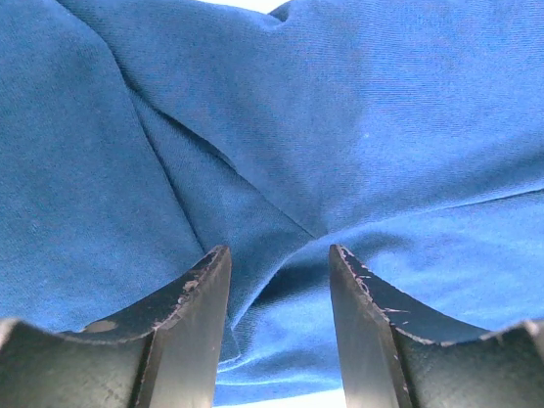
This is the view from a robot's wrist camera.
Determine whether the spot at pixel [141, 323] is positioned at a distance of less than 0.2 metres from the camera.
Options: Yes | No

Yes

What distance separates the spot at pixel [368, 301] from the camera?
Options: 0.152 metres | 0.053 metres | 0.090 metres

0.090 metres

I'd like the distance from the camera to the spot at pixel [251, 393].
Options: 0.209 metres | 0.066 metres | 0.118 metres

0.209 metres

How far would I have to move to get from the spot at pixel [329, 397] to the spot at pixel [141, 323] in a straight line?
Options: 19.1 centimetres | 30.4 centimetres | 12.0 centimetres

19.1 centimetres

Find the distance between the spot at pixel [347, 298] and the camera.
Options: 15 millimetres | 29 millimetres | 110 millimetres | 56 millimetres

110 millimetres

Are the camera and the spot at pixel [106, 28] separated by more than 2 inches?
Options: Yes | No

Yes

